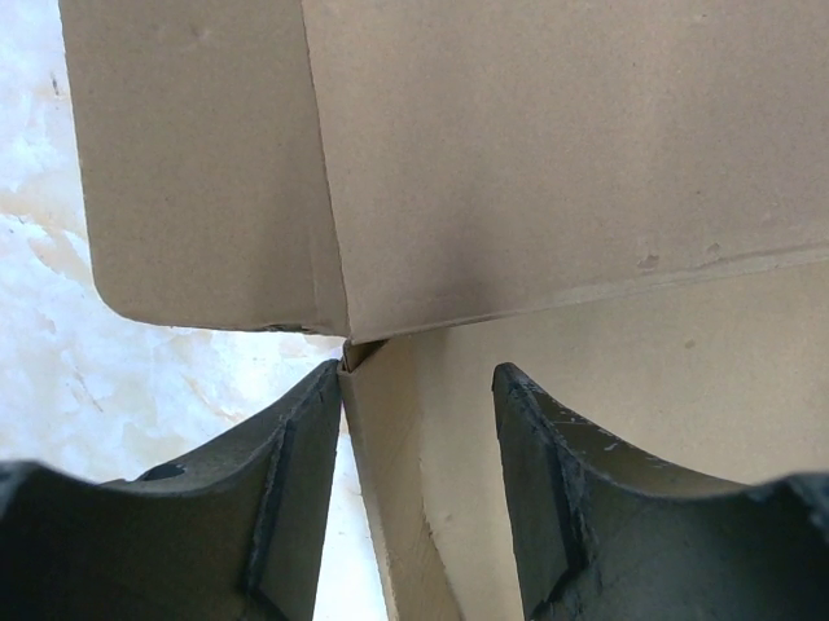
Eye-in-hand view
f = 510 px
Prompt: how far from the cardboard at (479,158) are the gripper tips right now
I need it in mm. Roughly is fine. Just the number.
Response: 65

